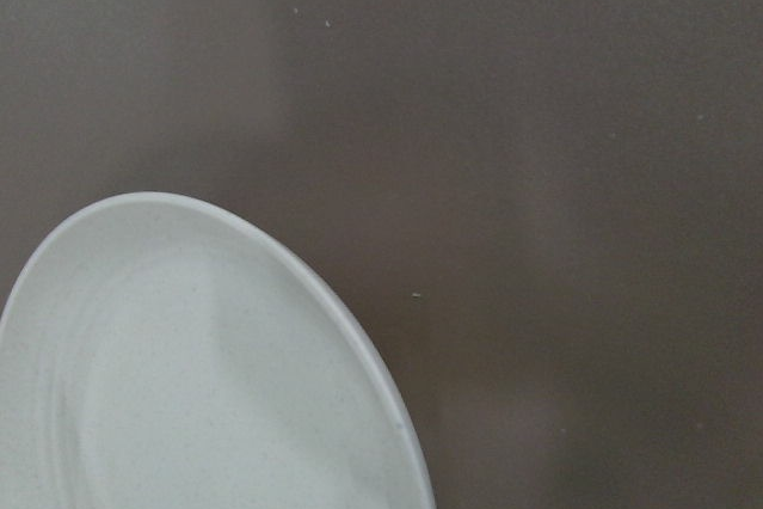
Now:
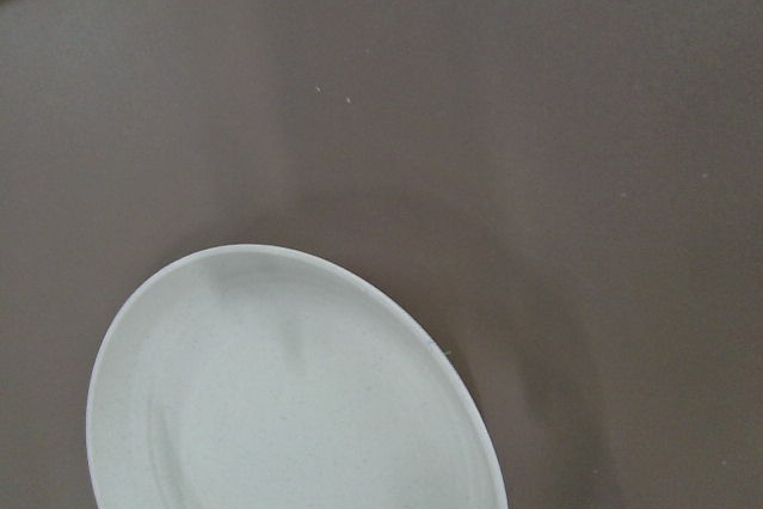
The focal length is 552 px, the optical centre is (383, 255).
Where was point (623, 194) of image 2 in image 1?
[614, 132]
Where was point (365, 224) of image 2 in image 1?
[338, 156]
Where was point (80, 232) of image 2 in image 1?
[36, 156]
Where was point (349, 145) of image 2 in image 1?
[326, 69]
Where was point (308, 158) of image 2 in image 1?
[282, 82]
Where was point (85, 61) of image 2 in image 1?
out of view
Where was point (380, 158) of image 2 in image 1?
[358, 85]
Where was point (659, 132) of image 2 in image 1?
[658, 66]
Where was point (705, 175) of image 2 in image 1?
[702, 114]
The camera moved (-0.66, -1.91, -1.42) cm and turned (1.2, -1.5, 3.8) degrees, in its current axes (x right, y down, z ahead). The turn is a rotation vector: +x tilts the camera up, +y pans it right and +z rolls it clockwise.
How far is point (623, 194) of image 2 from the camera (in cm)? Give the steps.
In image 1: (614, 132)
Lens distortion: small
Corrected for the turn = (614, 132) rotated by (-1.2, 1.5, -3.8) degrees = (622, 127)
Disparity in y = 127 − 194 = -67 px
Pixels from centre = 127 − 255 = -128 px
Depth = (focal length × move down − pixels from centre × move ahead) / disparity = (552 × (-1.91) − (-128) × (-1.42)) / (-67) = (-1054.32 − 181.76) / (-67) = -1236.08 / (-67) = 18.4 cm
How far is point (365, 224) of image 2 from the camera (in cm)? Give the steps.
In image 1: (338, 156)
Lens distortion: small
Corrected for the turn = (338, 156) rotated by (-1.2, 1.5, -3.8) degrees = (347, 171)
Disparity in y = 171 − 224 = -53 px
Pixels from centre = 171 − 255 = -84 px
Depth = (focal length × move down − pixels from centre × move ahead) / disparity = (552 × (-1.91) − (-84) × (-1.42)) / (-53) = (-1054.32 − 119.28) / (-53) = -1173.6 / (-53) = 22.1 cm
